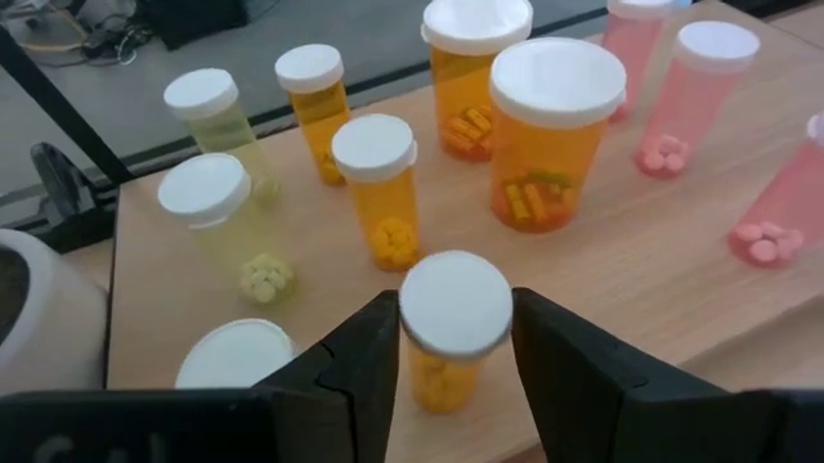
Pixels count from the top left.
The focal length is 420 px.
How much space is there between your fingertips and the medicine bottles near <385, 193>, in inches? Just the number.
2.0
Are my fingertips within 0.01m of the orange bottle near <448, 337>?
No
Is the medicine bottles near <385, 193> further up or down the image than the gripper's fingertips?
Up
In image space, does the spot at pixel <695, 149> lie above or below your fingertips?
Above
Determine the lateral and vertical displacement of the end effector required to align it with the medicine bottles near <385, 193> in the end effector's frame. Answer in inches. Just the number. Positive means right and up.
-0.8, 0.8
